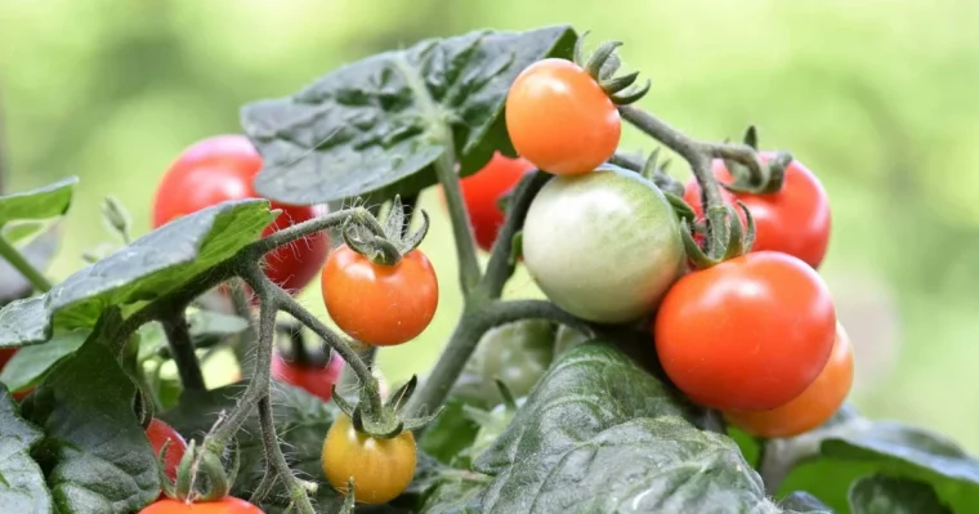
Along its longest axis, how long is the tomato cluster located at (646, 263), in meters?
approximately 0.073m
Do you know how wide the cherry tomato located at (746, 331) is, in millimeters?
approximately 29mm
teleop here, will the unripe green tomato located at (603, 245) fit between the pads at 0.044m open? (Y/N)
Y
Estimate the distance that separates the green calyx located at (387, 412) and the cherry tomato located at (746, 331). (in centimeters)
approximately 5.8cm
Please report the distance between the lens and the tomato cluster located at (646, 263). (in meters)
approximately 0.251m
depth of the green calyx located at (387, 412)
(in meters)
approximately 0.236m
